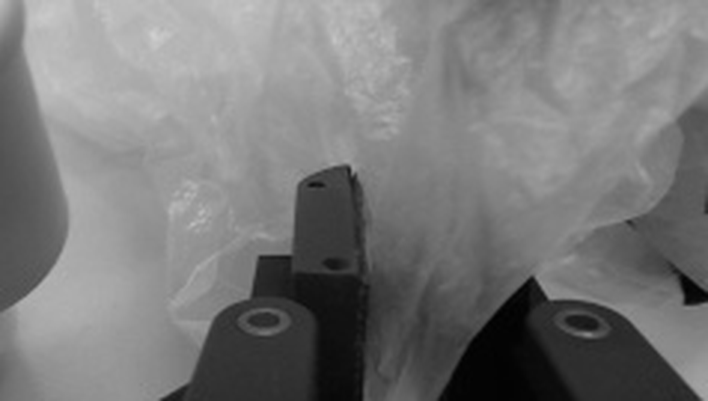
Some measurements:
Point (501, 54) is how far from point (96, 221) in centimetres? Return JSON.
{"value_cm": 8.3}
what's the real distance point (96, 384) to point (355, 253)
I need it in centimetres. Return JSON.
{"value_cm": 5.7}
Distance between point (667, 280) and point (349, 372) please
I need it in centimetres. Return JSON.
{"value_cm": 7.1}
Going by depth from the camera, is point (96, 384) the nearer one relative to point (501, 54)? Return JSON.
{"value": false}
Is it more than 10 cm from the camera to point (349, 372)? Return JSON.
{"value": false}
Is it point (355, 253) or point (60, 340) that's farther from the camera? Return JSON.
{"value": "point (60, 340)"}
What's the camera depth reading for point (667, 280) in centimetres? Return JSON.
{"value_cm": 11.9}
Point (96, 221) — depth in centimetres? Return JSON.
{"value_cm": 12.0}
